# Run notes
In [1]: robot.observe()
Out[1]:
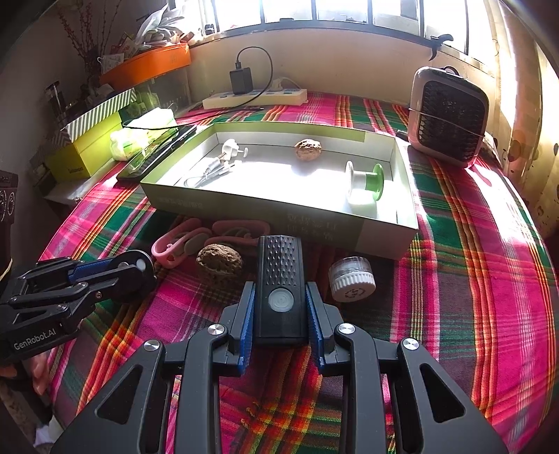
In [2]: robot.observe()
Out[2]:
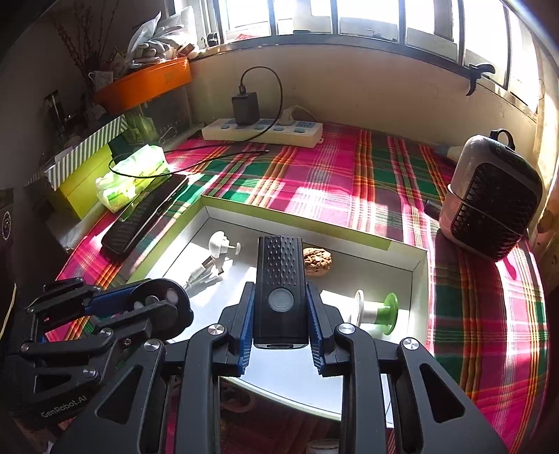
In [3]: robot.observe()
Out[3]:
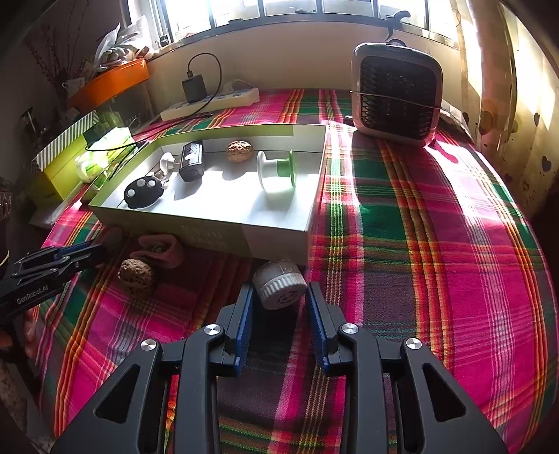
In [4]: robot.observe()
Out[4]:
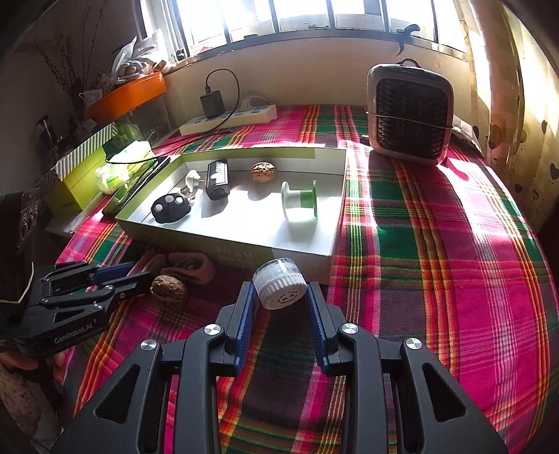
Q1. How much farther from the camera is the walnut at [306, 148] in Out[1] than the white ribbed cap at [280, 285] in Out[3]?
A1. 4.3 inches

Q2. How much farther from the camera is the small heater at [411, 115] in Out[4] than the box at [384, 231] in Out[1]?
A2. 2.8 inches

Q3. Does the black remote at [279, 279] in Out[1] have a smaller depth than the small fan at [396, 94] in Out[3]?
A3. Yep

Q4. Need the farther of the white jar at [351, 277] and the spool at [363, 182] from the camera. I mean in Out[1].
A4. The spool

